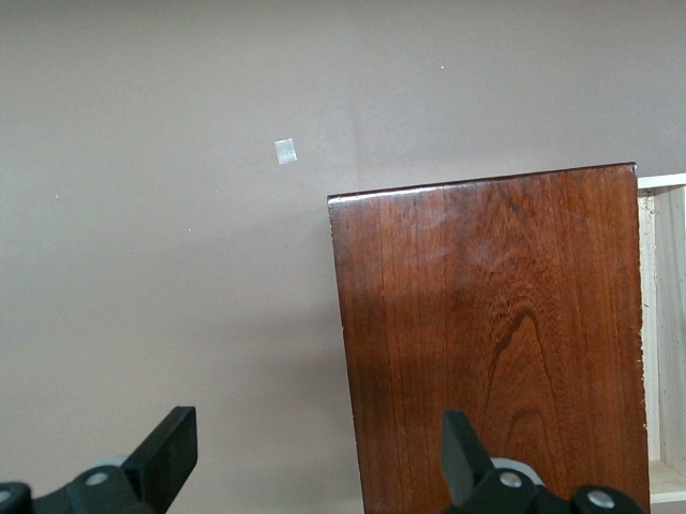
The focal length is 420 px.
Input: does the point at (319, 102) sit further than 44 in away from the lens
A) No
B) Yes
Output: A)
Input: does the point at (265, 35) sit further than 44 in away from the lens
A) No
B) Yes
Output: A)
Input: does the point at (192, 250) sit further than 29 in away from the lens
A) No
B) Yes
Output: A)
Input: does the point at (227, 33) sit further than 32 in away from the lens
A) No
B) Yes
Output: A)
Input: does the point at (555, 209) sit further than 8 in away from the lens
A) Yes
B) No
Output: A)
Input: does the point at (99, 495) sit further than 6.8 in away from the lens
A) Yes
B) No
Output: B)
